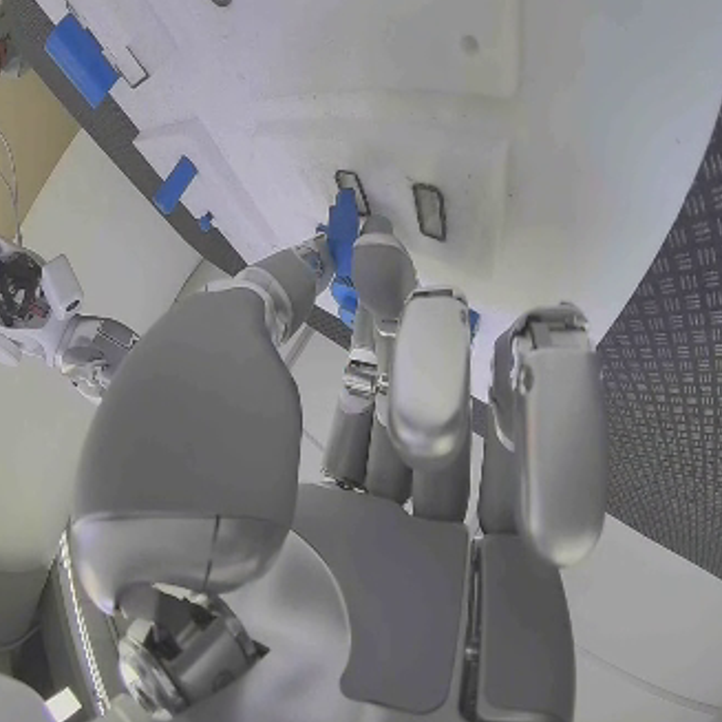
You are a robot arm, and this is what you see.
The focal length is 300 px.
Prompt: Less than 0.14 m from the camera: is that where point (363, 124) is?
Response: Yes

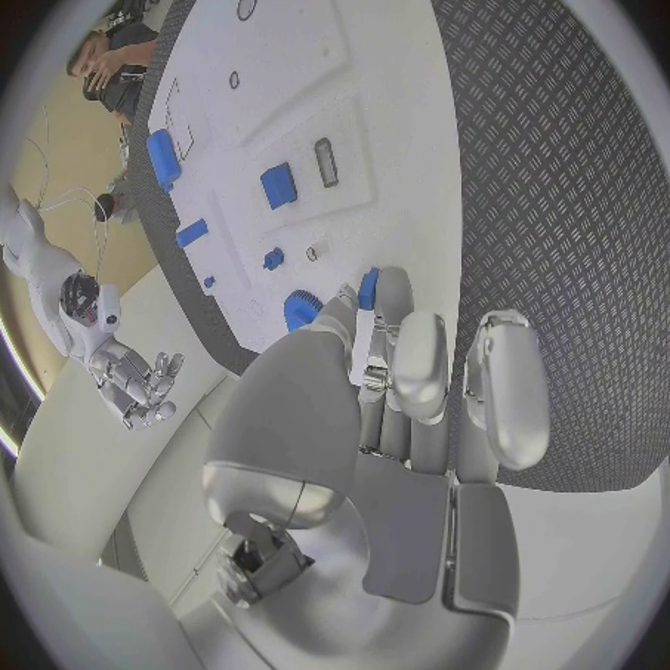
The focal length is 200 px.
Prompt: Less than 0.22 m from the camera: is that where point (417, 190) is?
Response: Yes

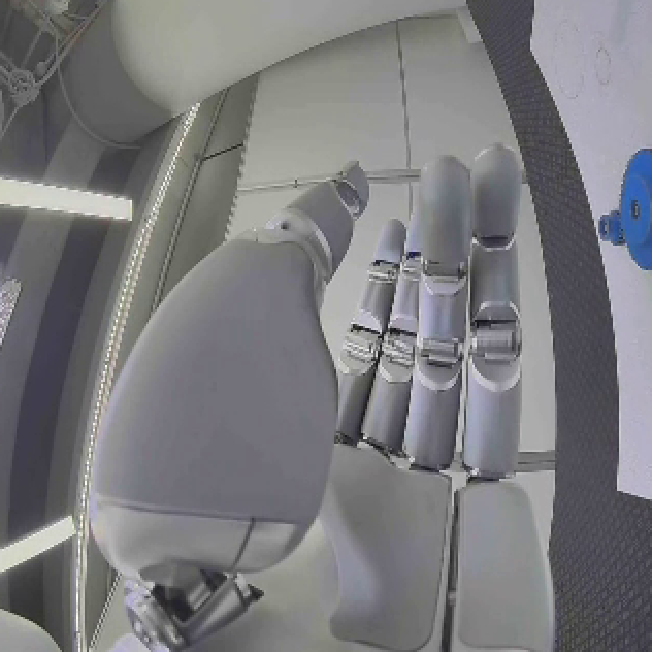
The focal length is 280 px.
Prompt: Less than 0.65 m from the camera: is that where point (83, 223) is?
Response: No

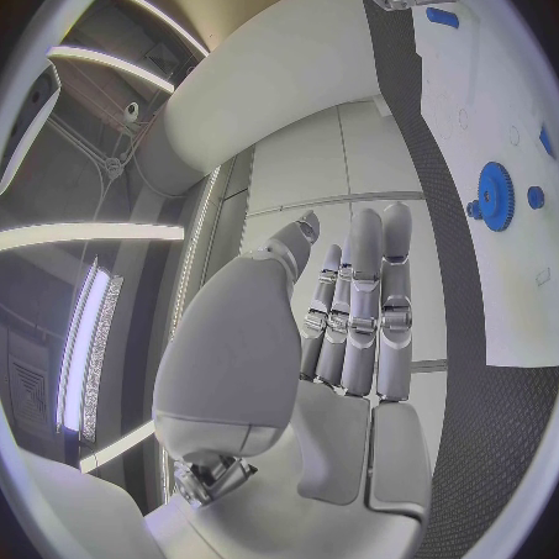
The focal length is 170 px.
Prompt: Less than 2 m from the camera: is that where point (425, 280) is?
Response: Yes

